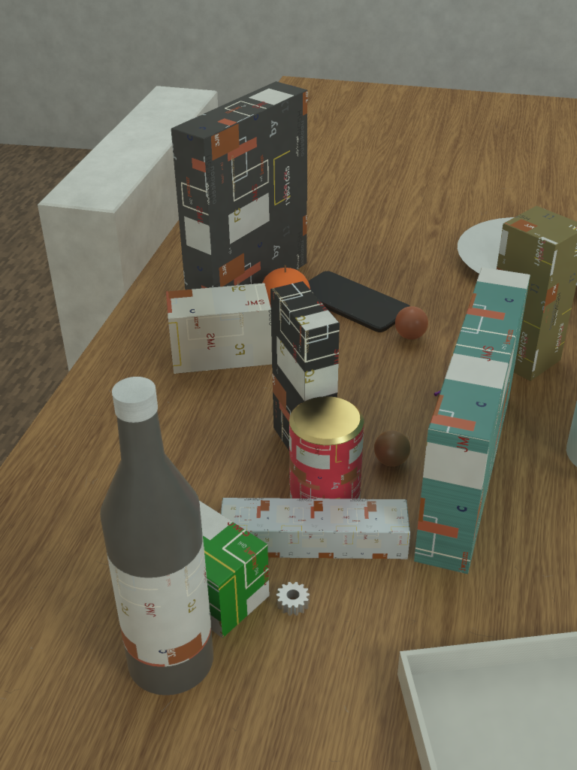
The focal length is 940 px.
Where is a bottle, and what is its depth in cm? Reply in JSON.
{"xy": [155, 553], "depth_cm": 69.5}
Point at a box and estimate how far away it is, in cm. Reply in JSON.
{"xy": [219, 328], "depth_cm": 113.5}
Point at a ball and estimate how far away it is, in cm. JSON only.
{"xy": [411, 322], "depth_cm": 119.3}
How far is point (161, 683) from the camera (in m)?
0.791
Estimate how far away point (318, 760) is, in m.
0.752
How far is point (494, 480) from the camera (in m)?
1.010
